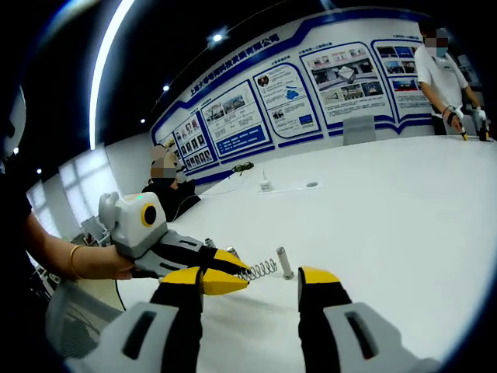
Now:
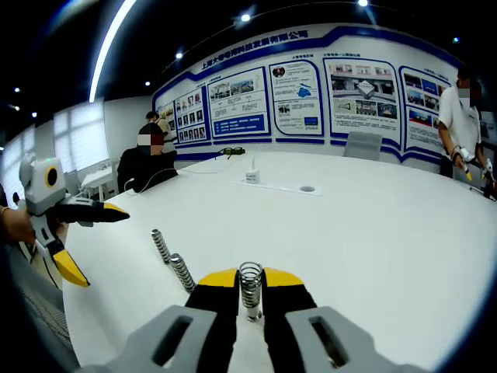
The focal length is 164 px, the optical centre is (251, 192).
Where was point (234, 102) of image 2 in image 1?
[230, 119]
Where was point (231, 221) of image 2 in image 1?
[259, 224]
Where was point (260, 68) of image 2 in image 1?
[245, 82]
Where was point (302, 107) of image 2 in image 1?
[294, 108]
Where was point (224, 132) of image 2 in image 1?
[228, 150]
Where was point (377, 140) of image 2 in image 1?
[370, 120]
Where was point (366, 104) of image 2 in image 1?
[351, 88]
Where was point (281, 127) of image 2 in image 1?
[280, 132]
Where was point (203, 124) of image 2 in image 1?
[207, 147]
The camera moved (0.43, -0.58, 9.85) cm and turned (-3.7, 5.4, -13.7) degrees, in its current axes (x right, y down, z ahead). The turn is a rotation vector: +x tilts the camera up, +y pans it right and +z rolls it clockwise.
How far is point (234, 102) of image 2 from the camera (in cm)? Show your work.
Same point in image 1: (230, 119)
Lens distortion: too large to triangulate
Estimated depth: about 234.4 cm
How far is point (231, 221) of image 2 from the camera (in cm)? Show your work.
Same point in image 1: (259, 224)
Lens distortion: small
With the camera's turn undone = (259, 224) rotated by (3.7, -5.4, 13.7) degrees = (237, 212)
Disparity in y = 212 - 221 = -9 px, too small to triangulate
Estimated depth: about 31.5 cm
